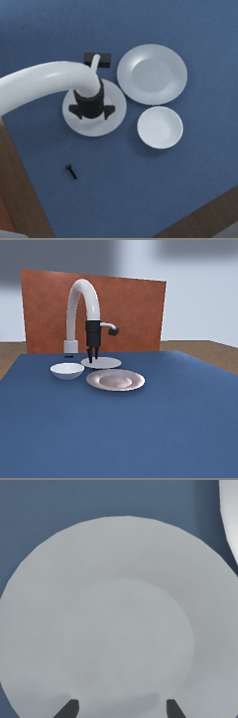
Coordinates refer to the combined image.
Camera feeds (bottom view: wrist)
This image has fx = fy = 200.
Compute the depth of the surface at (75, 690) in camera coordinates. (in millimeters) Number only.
157
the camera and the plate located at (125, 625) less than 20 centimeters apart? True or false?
True.
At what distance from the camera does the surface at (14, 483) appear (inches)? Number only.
5.8
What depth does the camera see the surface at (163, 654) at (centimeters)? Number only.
14.5
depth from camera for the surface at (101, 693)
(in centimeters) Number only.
15.5
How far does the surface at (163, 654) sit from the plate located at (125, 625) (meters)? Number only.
0.035
